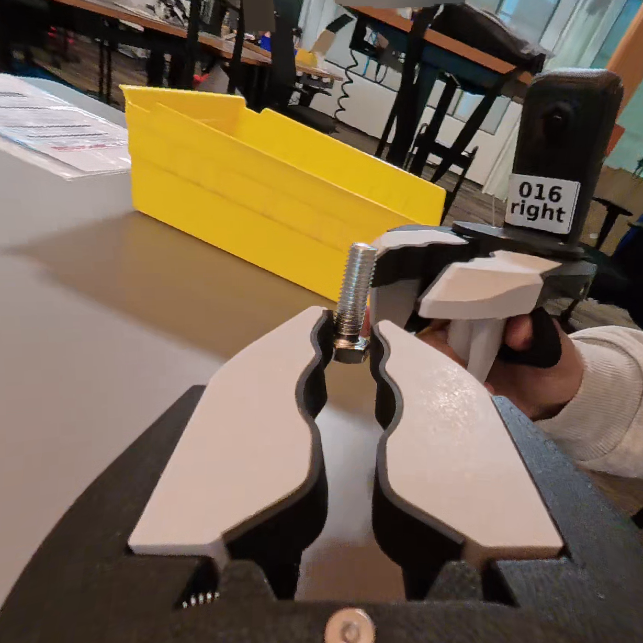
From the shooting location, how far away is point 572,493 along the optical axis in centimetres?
6.6

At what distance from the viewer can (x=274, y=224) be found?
15.03 inches

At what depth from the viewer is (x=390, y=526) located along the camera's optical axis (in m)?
0.070

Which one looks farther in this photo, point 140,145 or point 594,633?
point 140,145

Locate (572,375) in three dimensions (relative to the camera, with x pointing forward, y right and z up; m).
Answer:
(0.247, 0.158, -0.035)

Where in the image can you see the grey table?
(18, 336)

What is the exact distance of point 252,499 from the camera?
0.070m

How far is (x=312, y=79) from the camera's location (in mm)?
4166

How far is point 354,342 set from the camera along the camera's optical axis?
0.443ft

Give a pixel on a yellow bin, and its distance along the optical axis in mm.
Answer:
[268,183], 363 mm

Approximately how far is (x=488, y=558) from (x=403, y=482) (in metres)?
0.018

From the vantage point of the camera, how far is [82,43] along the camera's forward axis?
5192mm

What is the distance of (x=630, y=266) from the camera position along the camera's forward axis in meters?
1.930

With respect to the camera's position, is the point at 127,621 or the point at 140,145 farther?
the point at 140,145

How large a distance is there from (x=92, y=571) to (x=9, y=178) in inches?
17.88

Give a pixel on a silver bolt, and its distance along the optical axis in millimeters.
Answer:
(354, 287), 131 millimeters

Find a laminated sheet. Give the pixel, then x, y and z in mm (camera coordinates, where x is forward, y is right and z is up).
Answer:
(18, 119), at (542, -347, 231)

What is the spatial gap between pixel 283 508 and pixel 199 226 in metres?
0.378

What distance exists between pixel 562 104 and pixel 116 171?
1.507ft

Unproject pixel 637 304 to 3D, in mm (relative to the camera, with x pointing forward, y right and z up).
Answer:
(1865, 1497, 73)
